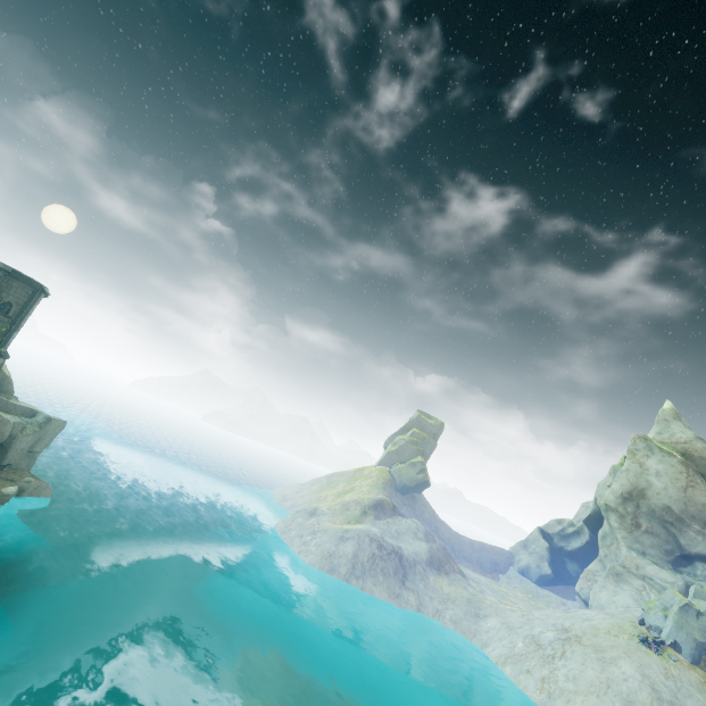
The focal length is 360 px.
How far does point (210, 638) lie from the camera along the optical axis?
2866 cm

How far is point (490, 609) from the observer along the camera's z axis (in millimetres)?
37135

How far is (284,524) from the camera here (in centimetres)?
4629

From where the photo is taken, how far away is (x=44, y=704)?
2000 cm

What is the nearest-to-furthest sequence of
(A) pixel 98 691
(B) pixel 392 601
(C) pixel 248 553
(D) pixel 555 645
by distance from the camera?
1. (A) pixel 98 691
2. (D) pixel 555 645
3. (B) pixel 392 601
4. (C) pixel 248 553

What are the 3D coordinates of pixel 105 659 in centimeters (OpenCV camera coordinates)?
(-1702, 2112, 2524)

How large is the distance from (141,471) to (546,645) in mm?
68417

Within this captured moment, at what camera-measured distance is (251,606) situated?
32.1m

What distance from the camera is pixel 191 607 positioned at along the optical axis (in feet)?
102

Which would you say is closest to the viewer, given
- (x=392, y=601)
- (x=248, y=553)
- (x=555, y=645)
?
(x=555, y=645)

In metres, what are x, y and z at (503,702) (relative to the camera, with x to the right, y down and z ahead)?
(11.31, 26.33, 27.64)

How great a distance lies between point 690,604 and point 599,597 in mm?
8133

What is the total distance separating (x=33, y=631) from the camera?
2641cm

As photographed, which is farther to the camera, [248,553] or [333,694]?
[248,553]

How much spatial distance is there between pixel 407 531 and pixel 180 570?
26622 millimetres

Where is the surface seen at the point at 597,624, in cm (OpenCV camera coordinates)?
(2127, 2367, 3183)

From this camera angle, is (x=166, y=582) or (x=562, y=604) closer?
(x=166, y=582)

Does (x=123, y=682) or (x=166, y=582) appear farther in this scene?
(x=166, y=582)

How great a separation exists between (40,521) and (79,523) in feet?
15.2

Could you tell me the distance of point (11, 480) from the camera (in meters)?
26.7

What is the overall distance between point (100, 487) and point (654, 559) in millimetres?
74465

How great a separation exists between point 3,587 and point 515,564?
6257 centimetres

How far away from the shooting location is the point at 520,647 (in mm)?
31438
